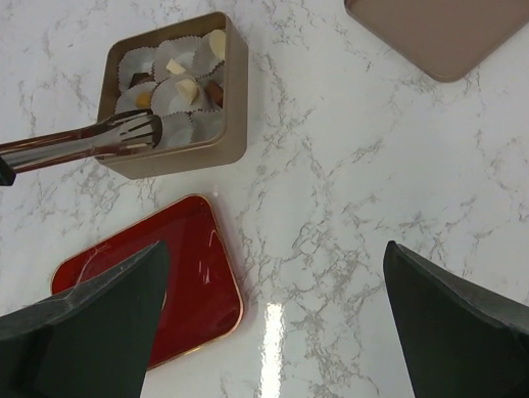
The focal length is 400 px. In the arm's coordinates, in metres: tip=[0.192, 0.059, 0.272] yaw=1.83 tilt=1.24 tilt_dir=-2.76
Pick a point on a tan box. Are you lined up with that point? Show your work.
Tan box: at (227, 147)
Going straight down, the gripper lands at: (371, 307)
Offset right in the image ≈ -0.142 m
Offset up in the image ≈ 0.180 m
Image right, in the arm's axes = (cos(yaw), sin(yaw)) = (cos(1.83), sin(1.83)) = (-0.256, 0.967)
Image up, in the arm's axes = (-sin(yaw), cos(yaw)) = (-0.967, -0.256)
Move = offset right × image right + offset up × image up = -0.142 × (-0.256, 0.967) + 0.180 × (-0.967, -0.256) = (-0.138, -0.183) m
New position = tip + move = (0.192, 0.059) + (-0.138, -0.183) = (0.054, -0.124) m
Length of the move = √((-0.138)² + (-0.183)²) = 0.229 m
Lined up (within 0.02 m)? 0.229 ≥ 0.02, so no
